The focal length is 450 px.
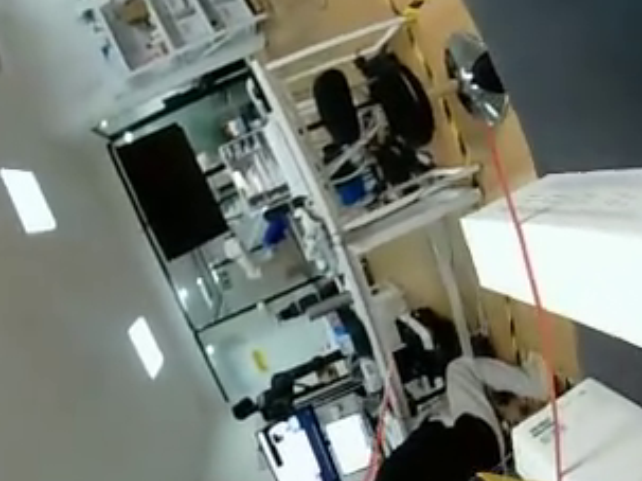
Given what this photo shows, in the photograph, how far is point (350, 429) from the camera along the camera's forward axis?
2.388 metres

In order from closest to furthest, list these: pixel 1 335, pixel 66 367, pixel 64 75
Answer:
pixel 1 335 < pixel 66 367 < pixel 64 75

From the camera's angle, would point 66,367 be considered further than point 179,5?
No

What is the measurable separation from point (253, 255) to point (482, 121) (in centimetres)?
205.3

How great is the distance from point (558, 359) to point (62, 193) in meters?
4.316

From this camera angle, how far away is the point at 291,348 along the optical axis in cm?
606.6

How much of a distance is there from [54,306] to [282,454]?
2.034 m

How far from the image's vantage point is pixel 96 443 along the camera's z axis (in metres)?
2.608

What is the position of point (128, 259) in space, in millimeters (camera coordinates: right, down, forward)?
(-2317, 207, 5042)

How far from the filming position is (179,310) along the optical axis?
5868 mm

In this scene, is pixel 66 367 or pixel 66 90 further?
pixel 66 90

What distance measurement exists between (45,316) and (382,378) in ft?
7.732

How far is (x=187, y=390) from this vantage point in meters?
5.192

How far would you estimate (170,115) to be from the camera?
5731mm

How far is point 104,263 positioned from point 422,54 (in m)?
3.765

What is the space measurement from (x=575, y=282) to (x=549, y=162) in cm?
17.4

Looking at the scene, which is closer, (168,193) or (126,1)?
(168,193)

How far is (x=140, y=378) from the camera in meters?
3.956

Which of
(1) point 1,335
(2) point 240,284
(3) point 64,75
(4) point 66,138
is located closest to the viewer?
(1) point 1,335

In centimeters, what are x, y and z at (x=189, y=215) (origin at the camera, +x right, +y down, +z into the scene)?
(-62.9, -12.9, 209.3)

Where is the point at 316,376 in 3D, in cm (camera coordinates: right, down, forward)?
(-1.5, 124.5, 401.6)

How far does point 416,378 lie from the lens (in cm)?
308.7

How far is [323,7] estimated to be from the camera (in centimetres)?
263.4
